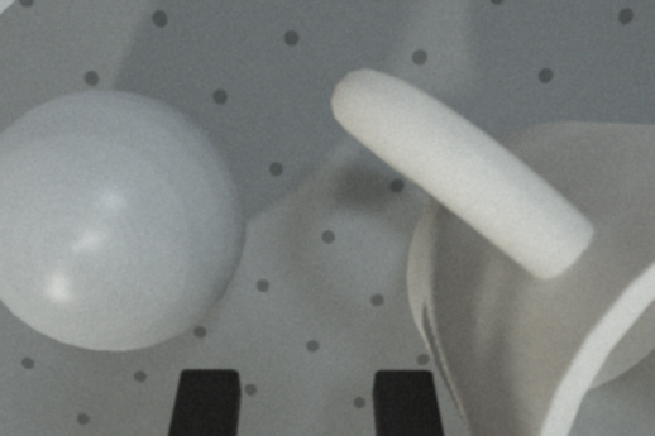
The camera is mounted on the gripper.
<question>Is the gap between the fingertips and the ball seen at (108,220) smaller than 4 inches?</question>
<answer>yes</answer>
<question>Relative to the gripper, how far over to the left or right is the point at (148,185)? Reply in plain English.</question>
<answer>Measured sideways from the fingers, the position of the point at (148,185) is 1.1 inches left.</answer>
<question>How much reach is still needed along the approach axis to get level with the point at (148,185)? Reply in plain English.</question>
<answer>Projected onto the approach axis, the distance from the fingertips to the point at (148,185) comes to 0.3 inches.</answer>
